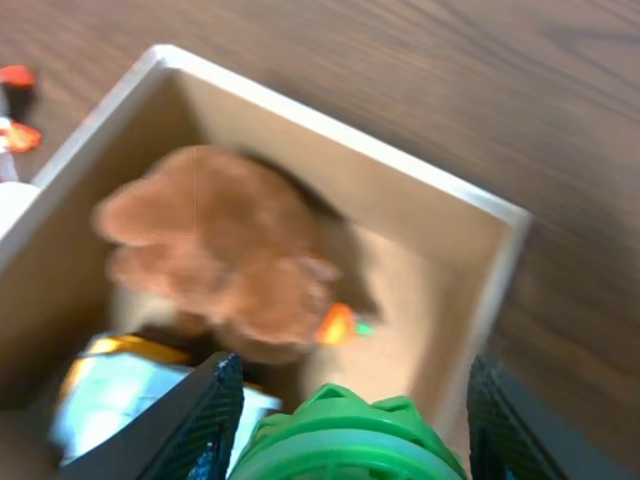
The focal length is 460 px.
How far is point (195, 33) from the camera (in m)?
0.353
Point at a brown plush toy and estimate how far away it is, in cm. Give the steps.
Pixel: (209, 223)
Endpoints: (97, 210), (328, 283)
Apparent size = √((328 - 97)² + (283 - 210)²) = 242 px
Real size ≈ 11.3 cm
Distance from the camera = focal length × real size / apparent size = 460 × 11.3 / 242 = 21.5 cm
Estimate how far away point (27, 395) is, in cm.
24.5
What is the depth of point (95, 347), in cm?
20.8
